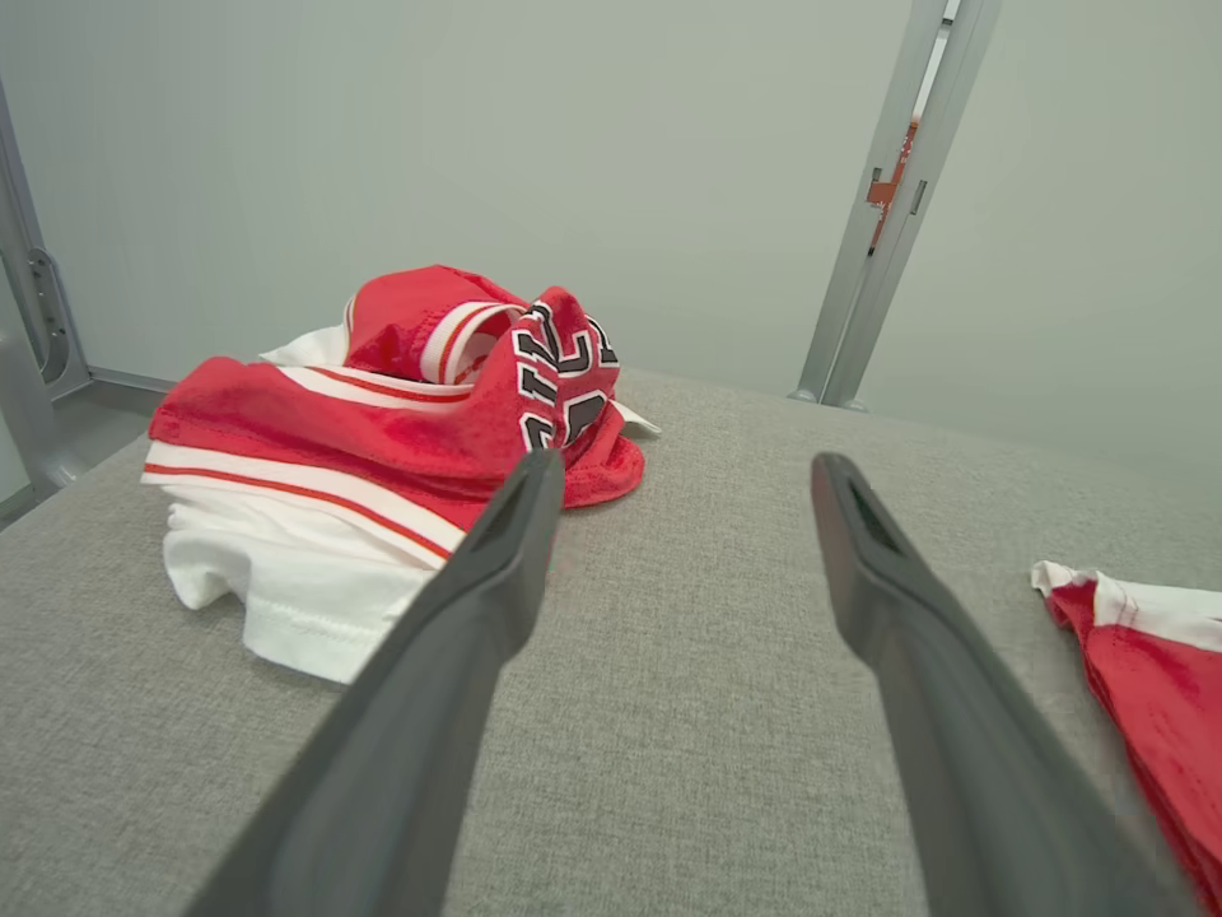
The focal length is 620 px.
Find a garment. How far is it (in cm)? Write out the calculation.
Location: (336, 450)
Edge pixels: (176, 589), (585, 312)
Apparent span = √((585 − 176)² + (589 − 312)²) = 494 px
True span ≈ 18.9 cm
Distance = focal length × true span ÷ apparent span = 620 × 18.9 ÷ 494 = 23.7 cm
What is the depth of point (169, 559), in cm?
21.7
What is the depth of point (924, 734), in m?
0.066
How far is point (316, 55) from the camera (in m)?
0.628
